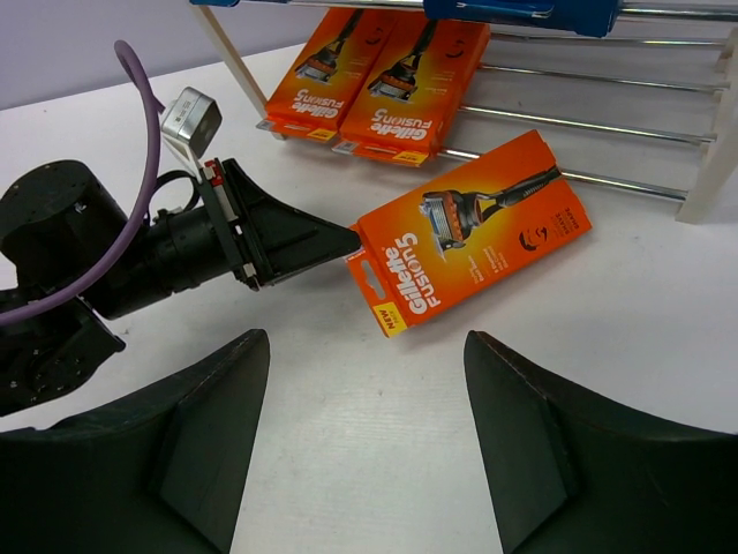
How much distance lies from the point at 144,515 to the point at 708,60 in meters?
0.572

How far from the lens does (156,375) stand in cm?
46.8

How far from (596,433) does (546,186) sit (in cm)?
35.8

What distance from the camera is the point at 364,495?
14.37 inches

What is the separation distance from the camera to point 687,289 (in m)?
0.360

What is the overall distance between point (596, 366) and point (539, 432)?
31.5 centimetres

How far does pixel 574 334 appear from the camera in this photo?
1.217ft

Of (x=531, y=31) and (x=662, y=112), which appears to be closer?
(x=662, y=112)

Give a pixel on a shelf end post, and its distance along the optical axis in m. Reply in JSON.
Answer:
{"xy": [716, 173], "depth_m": 0.328}

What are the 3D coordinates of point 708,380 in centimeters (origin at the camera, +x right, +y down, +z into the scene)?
(25.2, 7.7, 33.1)

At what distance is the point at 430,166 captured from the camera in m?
0.479

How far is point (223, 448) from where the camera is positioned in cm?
10.6

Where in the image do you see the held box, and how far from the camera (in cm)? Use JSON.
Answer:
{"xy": [473, 232], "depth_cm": 37.7}

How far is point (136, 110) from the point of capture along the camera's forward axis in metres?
0.669

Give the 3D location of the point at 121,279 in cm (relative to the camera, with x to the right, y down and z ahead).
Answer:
(-17.2, 0.3, 31.6)

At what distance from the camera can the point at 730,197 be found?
0.380 m

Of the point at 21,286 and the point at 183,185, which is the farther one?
the point at 183,185

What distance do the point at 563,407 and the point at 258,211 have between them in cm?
30.4

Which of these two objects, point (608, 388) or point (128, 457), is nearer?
point (128, 457)
